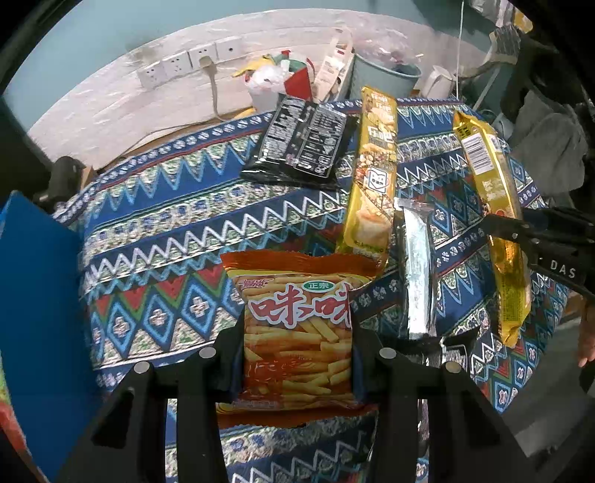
* **depth of the silver foil packet at (418, 275):** 0.161m
* **depth of the white kettle at (439, 82):** 0.596m
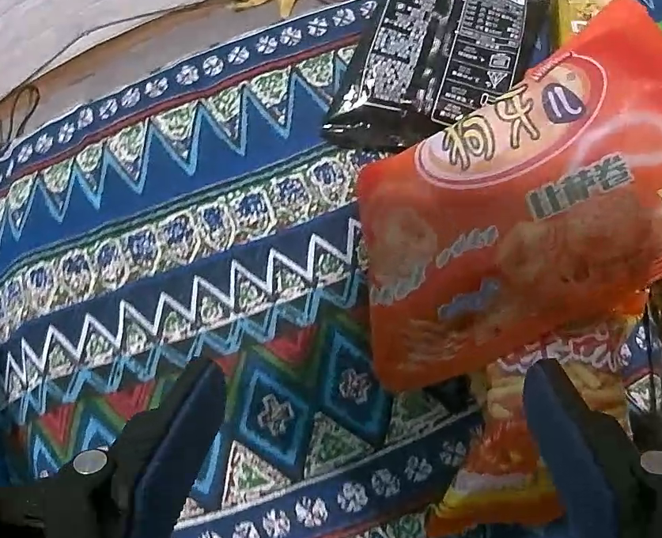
* **depth of the spot at pixel (100, 144):** 0.214m
* **depth of the big orange-red bag at (549, 206):** 0.136m
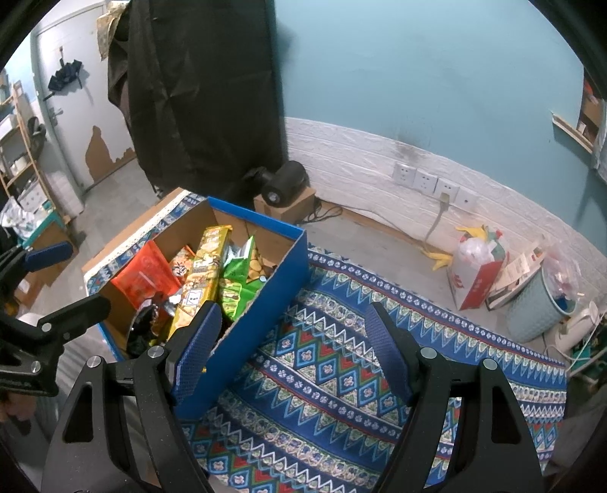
* **depth of the yellow packet at (201, 273):** 0.272m
* **depth of the red-and-white bag at (478, 273):** 0.538m
